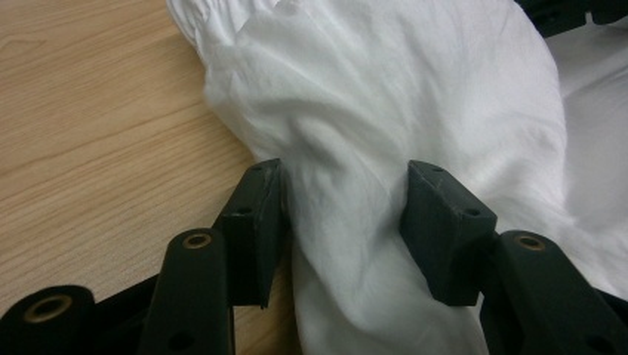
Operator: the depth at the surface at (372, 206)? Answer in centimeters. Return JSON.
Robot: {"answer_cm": 9.1}
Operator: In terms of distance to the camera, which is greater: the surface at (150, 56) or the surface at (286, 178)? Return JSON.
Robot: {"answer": "surface at (150, 56)"}
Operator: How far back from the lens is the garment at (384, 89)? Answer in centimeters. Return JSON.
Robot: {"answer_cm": 11.0}
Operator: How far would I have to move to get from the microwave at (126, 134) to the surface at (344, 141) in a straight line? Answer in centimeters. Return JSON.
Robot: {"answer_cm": null}
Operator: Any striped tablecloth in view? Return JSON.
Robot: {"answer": false}
